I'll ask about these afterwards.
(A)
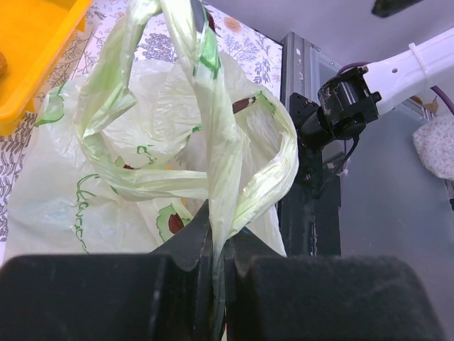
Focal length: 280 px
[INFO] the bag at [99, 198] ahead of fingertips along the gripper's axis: 6.0 centimeters
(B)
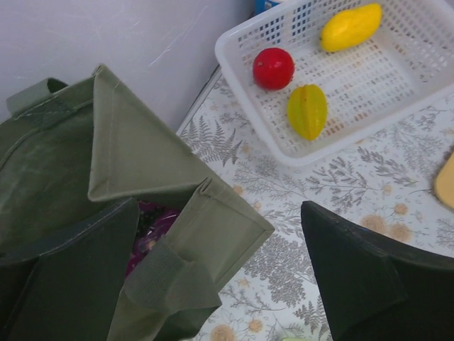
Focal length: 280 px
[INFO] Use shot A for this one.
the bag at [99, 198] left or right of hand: left
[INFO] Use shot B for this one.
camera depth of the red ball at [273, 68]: 47.2 centimeters
